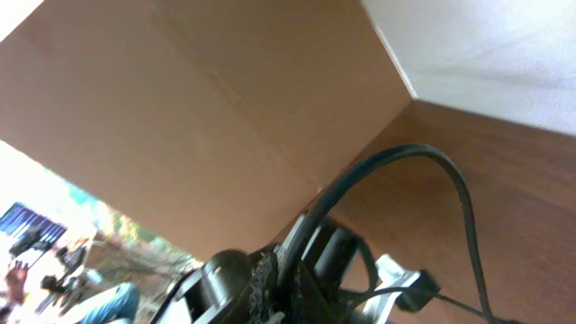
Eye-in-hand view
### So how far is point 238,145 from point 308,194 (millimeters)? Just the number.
285

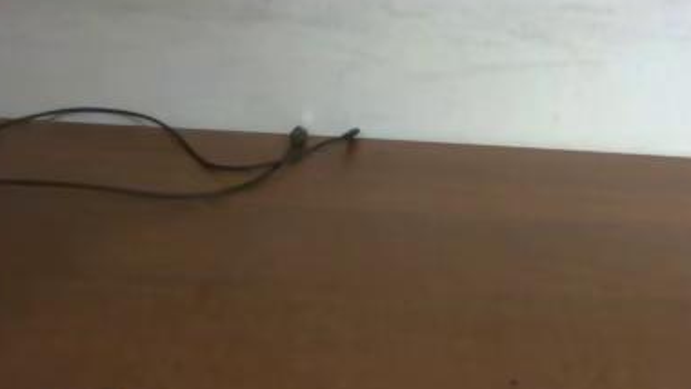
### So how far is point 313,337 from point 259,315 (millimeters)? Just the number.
42

